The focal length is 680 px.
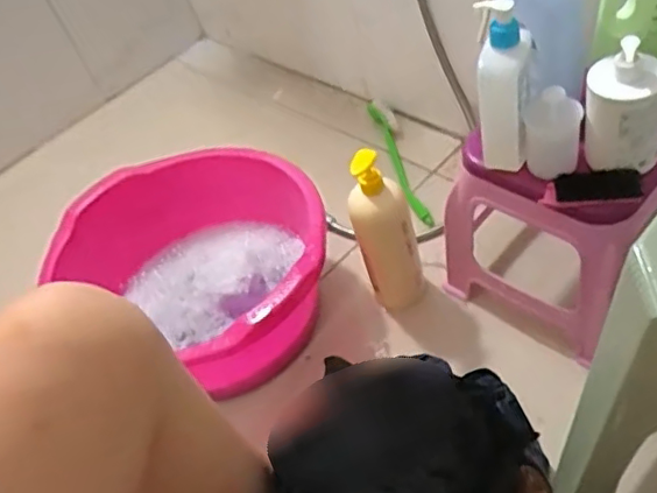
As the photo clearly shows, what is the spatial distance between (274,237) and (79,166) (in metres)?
0.579

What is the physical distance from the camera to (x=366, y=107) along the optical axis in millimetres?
1350

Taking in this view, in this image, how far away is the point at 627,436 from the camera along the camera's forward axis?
0.471 m

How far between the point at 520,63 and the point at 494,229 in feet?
1.712

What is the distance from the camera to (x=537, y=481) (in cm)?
64.7

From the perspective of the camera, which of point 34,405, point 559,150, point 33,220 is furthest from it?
point 33,220

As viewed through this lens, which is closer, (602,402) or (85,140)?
(602,402)

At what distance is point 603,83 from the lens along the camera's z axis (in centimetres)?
69.4

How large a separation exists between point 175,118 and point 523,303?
941 mm

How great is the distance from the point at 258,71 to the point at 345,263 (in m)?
0.616

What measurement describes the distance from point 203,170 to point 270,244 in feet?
0.502

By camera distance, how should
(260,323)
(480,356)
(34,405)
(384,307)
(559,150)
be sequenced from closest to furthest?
(34,405), (559,150), (260,323), (480,356), (384,307)

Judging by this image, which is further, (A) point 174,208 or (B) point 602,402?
(A) point 174,208

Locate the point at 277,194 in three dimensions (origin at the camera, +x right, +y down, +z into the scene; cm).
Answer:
(-7.5, -8.1, 110.2)

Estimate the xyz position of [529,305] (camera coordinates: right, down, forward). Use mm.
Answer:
(279, 82, 908)

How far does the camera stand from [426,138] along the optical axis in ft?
4.294

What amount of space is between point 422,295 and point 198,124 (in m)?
0.716

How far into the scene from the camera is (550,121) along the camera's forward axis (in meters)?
0.746

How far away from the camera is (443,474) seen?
60.1 cm

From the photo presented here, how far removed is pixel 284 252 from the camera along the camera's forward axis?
3.640 ft

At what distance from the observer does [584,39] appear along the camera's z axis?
30.17 inches

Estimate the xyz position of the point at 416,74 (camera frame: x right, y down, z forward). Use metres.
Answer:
(0.243, -0.462, 1.841)

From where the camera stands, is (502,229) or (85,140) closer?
(502,229)
